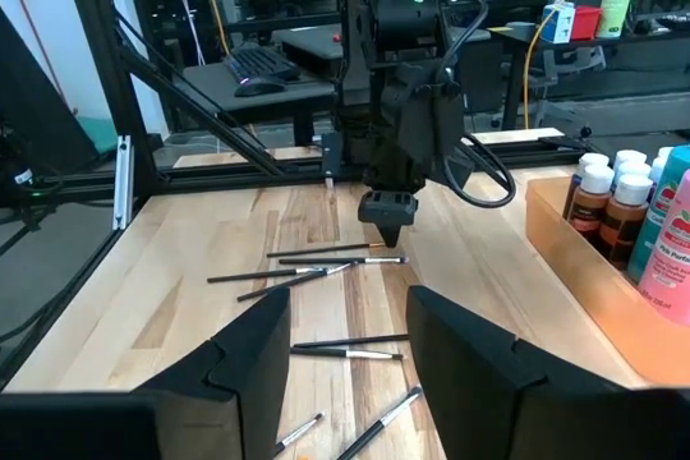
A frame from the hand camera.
**Question:** Along the gripper's forward direction, how far do the fingertips have left to the translucent orange tray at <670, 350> in inches? Use a full sentence.
**Answer:** Along the tool axis, the translucent orange tray sits beyond the tool tip by 6.2 inches.

**Question:** how much further forward from fingertips to the blue bottle at <689, 155>
Use inches. Use a full sentence.
**Answer:** Along where the gripper points, the separation between its tips and the blue bottle at <689, 155> is 10.1 inches.

**Question:** Sideways distance, fingertips to the translucent orange tray in inches? Use a full sentence.
**Answer:** Centering the tool tip on the translucent orange tray calls for a sideways translation of 9.9 inches to the right.

**Question:** Depth estimate for the pink bottle at <679, 281>, please. Use inches. Use a full sentence.
**Answer:** The distance from the camera to the pink bottle at <679, 281> is 13.6 inches.

**Question:** Which way must you shift to be aligned with the blue bottle at <689, 155>: left or right? Use a full sentence.
**Answer:** The side of the gripper that the blue bottle at <689, 155> is on is the right.

